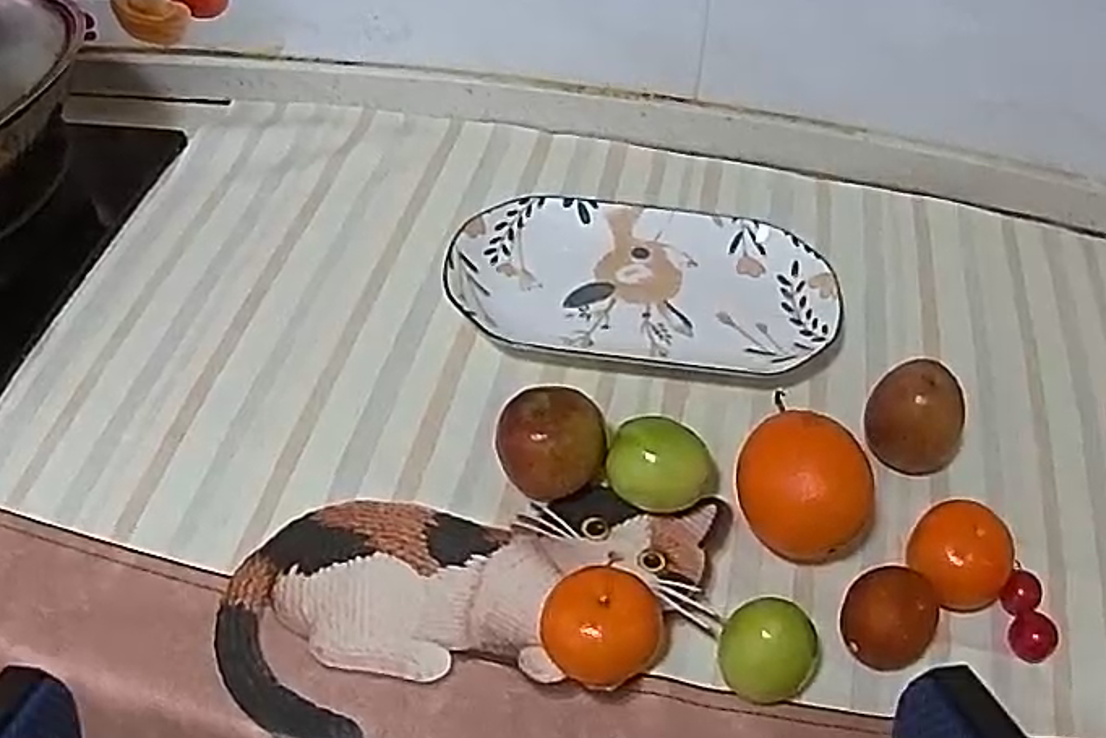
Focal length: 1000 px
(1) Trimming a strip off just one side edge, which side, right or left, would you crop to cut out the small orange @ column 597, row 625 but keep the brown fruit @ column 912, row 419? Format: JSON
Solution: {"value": "left"}
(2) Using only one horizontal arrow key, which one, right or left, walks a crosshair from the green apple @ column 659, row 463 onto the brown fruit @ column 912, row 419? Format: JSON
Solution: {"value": "right"}
